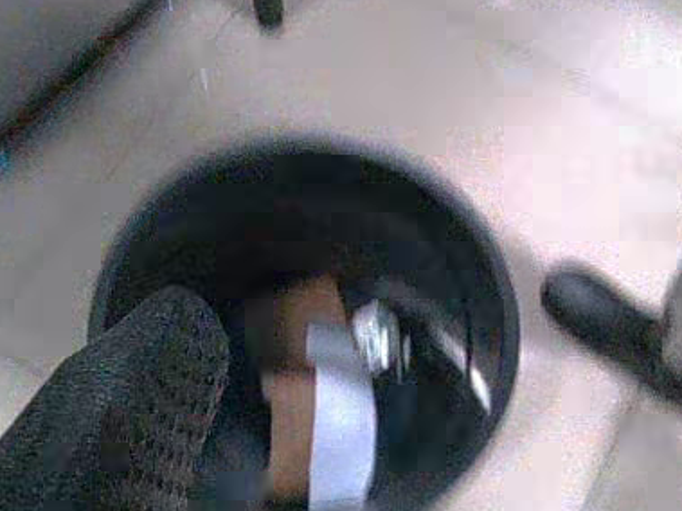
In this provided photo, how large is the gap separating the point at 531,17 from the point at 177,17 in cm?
41.1

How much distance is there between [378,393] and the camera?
66.9cm

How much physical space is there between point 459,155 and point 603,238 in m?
0.18

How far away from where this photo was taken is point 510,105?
32.14 inches

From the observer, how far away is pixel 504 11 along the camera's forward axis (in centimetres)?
85.8

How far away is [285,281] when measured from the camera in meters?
0.68

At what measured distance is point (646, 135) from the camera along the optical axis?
808 mm

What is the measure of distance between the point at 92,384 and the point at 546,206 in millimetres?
742

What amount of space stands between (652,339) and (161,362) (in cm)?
66.5

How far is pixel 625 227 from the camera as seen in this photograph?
766 mm

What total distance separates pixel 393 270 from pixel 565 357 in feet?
0.74

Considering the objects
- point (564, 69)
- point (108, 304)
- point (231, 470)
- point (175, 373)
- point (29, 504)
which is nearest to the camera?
point (29, 504)

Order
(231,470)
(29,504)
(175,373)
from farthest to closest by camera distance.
(231,470), (175,373), (29,504)

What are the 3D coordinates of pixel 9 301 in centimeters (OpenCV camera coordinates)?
(-31.4, 4.4, 71.9)

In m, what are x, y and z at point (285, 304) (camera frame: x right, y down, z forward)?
(-0.050, 0.047, 0.692)

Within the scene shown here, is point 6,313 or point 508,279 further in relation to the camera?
point 6,313

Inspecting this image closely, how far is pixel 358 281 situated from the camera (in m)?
0.67

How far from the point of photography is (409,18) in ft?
2.79

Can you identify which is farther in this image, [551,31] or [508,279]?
[551,31]

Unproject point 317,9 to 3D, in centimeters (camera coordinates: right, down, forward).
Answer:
(-2.5, -28.2, 84.7)

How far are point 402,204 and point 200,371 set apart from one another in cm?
42.8

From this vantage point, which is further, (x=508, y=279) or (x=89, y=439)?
(x=508, y=279)

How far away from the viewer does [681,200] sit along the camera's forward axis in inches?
30.76
